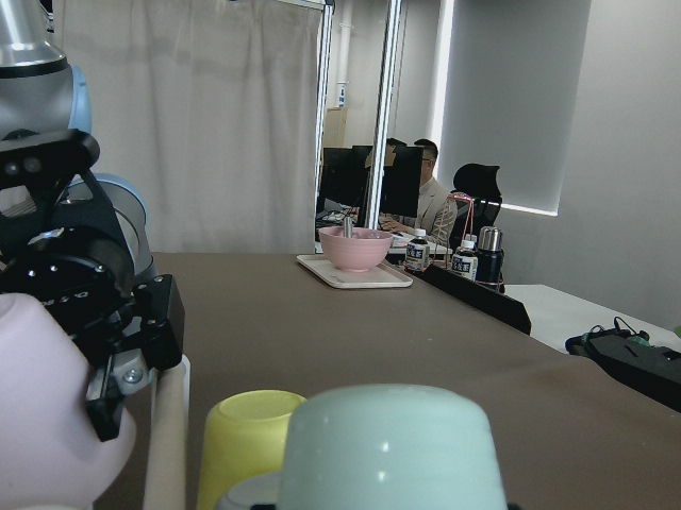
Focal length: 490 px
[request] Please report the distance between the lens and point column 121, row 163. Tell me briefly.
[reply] Somewhere near 1.78 m.
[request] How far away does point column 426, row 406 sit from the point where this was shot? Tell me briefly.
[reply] Roughly 0.12 m.
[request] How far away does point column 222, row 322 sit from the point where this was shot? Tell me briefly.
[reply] Looks like 0.84 m.
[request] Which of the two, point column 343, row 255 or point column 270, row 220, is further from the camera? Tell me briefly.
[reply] The more distant is point column 270, row 220.
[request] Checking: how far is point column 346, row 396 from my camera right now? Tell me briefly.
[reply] That's 0.12 m.
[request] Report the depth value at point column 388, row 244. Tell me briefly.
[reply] Point column 388, row 244 sits about 1.28 m away.
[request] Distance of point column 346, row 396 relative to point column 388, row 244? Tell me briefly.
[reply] Around 1.17 m, point to point.
